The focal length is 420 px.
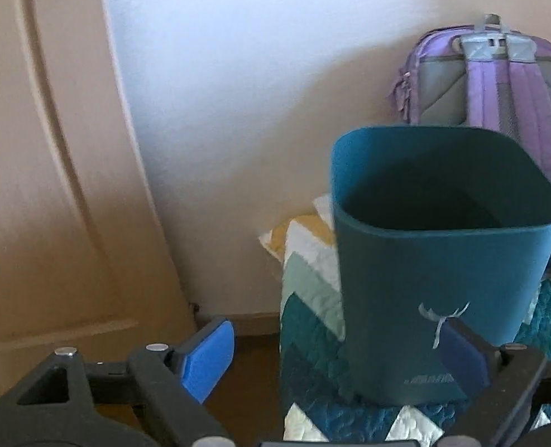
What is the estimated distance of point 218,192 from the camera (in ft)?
2.801

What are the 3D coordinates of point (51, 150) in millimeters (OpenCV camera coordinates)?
(-399, -125, 656)

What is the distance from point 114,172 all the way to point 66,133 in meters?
0.115

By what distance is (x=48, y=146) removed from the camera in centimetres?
65.1

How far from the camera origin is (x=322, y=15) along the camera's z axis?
0.643m

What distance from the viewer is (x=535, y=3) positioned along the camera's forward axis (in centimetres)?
57.8

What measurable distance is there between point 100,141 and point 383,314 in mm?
545

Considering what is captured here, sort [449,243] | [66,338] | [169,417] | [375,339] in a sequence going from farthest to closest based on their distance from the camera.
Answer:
[66,338]
[375,339]
[449,243]
[169,417]

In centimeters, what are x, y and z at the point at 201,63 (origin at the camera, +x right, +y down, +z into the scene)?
(-13.8, -28.2, 70.2)

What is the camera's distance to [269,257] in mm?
949

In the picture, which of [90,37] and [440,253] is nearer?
[440,253]

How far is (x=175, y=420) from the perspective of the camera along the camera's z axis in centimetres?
7.1

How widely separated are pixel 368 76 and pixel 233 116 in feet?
0.838

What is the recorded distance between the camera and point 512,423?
0.201 ft

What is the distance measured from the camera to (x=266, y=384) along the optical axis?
98.7 centimetres

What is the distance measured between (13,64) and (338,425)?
0.727 m

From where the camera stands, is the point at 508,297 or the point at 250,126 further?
the point at 250,126

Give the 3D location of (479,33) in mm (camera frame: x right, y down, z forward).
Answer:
(322, -314, 572)

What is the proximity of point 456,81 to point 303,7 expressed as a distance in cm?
28.2

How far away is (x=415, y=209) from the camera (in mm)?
540

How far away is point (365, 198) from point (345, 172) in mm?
65

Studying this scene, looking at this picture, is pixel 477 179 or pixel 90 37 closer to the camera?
pixel 477 179

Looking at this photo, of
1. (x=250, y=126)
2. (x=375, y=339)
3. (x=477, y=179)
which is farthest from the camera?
(x=250, y=126)
